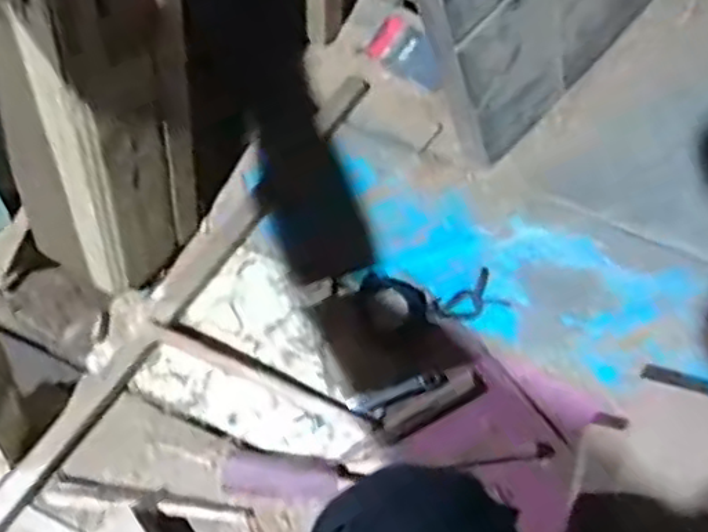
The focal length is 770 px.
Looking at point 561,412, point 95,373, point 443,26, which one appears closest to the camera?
point 443,26

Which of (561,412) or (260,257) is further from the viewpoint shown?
(260,257)

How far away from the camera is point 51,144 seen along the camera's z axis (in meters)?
0.624

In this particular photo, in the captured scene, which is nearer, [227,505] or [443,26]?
[443,26]

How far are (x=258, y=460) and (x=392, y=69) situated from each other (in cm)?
43.3

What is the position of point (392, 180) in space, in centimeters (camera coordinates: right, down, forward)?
(4.1, -8.8, 80.3)

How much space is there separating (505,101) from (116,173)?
14.01 inches

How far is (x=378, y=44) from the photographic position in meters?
0.849

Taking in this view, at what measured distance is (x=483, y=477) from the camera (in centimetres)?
68.8

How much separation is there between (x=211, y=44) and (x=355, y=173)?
0.621ft

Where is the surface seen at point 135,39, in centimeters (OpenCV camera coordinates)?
(-15.9, -16.5, 58.8)

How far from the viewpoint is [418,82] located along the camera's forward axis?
0.830m

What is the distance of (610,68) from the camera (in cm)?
80.2

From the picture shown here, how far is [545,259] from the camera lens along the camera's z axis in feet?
2.442

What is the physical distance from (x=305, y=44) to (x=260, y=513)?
0.498 metres

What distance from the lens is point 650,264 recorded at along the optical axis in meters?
0.740

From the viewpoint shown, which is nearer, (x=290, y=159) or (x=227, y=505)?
(x=227, y=505)

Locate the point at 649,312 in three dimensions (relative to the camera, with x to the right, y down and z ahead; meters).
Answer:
(0.279, 0.044, 0.710)

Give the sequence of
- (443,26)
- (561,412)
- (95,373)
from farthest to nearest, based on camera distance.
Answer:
1. (95,373)
2. (561,412)
3. (443,26)

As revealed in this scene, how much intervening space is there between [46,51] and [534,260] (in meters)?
0.455

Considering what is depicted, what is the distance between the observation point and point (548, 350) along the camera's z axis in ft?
2.364

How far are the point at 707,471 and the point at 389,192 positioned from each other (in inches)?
15.71

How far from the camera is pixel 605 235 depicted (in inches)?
29.80
